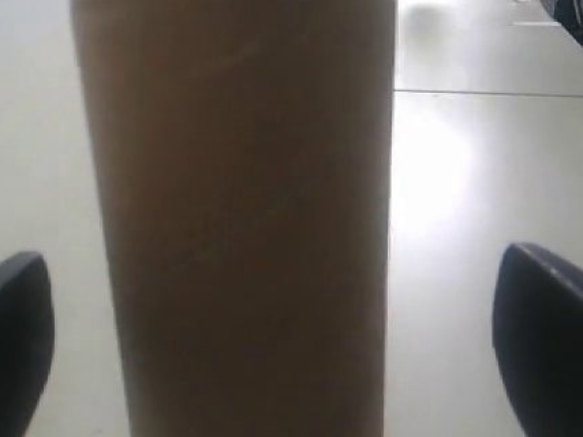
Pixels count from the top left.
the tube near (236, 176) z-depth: 8.3 cm
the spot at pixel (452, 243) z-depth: 41.9 cm
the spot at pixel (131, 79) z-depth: 7.9 cm
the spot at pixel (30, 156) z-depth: 55.3 cm
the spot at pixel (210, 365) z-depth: 9.5 cm
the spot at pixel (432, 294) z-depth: 37.8 cm
